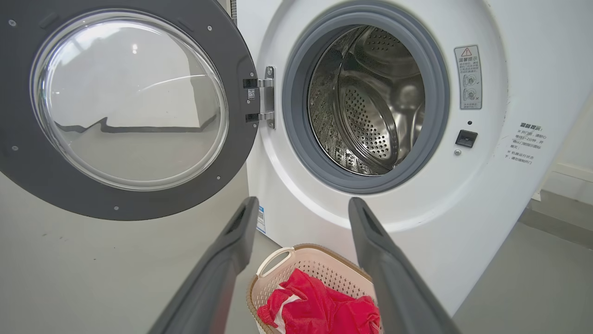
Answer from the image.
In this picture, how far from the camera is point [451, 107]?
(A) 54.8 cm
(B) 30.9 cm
B
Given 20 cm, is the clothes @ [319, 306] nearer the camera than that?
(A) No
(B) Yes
A
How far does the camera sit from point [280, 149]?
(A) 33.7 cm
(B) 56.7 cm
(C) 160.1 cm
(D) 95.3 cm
B
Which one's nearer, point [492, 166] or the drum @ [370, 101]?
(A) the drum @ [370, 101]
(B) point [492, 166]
B
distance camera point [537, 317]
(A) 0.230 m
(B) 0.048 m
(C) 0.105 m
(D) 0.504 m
D
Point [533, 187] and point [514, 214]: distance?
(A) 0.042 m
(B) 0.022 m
A
